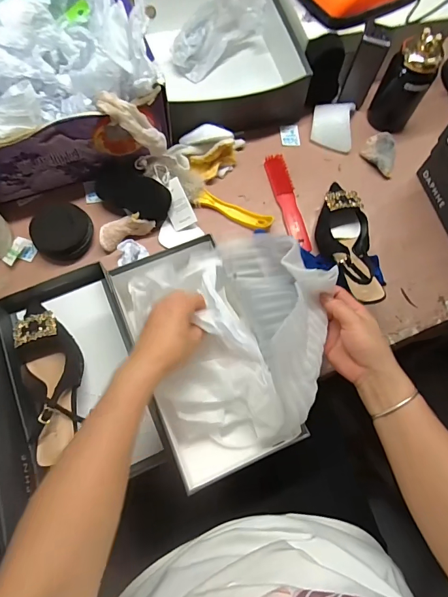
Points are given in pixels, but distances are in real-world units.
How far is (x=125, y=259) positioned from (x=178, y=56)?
415 mm

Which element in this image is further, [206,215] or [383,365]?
[206,215]

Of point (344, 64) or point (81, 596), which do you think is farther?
point (344, 64)

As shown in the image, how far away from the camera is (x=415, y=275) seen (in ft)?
1.987

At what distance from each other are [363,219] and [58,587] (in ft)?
1.930

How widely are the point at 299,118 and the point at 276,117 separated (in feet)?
0.142

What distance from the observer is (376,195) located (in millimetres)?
646

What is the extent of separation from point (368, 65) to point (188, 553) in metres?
0.790

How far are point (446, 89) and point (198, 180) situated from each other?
0.530 meters

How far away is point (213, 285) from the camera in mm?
481

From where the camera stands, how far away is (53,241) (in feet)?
1.923

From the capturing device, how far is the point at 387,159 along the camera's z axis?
2.152 ft

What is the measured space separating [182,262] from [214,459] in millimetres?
275

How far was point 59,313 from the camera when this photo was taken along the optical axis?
58.0 cm

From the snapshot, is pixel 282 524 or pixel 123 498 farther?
pixel 282 524

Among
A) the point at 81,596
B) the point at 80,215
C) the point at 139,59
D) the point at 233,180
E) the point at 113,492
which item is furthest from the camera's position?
the point at 233,180

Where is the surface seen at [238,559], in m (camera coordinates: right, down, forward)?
(0.014, 0.262, 0.369)

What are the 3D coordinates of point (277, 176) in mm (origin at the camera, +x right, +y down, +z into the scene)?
(95, -216, 653)

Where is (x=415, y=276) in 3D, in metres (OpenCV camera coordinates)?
(0.316, -0.036, 0.605)

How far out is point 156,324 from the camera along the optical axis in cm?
40.7

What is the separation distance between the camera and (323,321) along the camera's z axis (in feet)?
1.486

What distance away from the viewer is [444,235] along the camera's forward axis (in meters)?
0.624

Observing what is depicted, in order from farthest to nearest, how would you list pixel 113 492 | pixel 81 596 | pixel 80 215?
pixel 80 215 → pixel 113 492 → pixel 81 596
